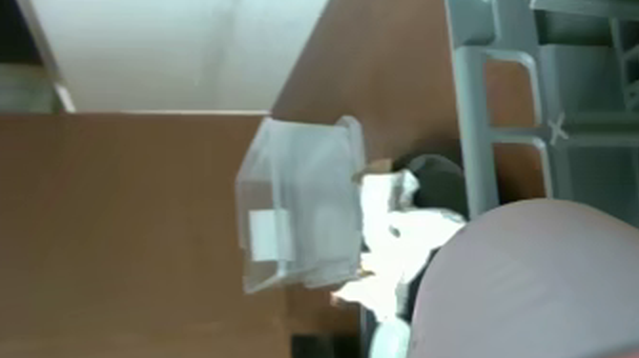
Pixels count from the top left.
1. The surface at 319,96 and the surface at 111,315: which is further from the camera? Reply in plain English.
The more distant is the surface at 111,315.
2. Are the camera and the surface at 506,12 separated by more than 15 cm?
yes
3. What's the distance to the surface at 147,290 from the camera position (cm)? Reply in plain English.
114.4 cm, roughly.
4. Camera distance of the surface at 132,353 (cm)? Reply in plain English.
Its depth is about 111.3 cm.
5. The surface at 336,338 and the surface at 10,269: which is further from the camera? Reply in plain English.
I think the surface at 10,269.
